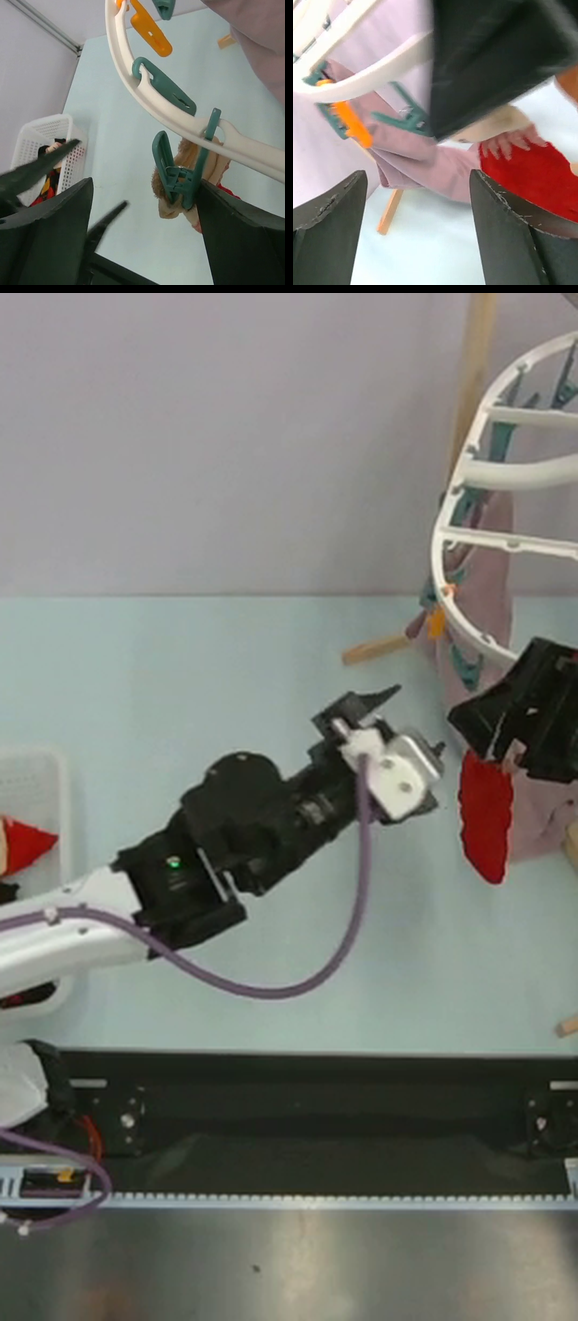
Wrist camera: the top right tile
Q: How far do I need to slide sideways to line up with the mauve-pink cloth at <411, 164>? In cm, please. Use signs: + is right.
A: -1.0
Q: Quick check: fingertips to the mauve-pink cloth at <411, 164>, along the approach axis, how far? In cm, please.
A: 17.2
